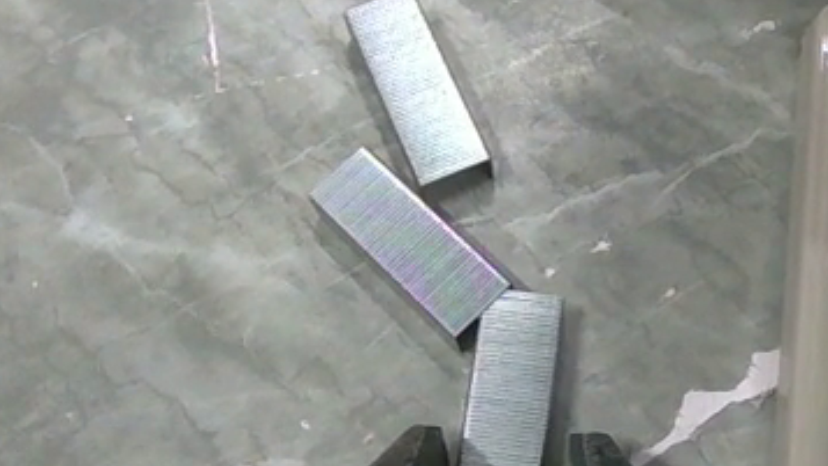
To grasp the strip at (x=400, y=233), what opening width is needed (cm)?
Answer:
1.2cm.
How long is it, the strip at (x=400, y=233) (cm)?
Answer:
3.4cm.
How far away from the viewer does the strip at (x=400, y=233) sit (cm)?
Answer:
15.8cm.
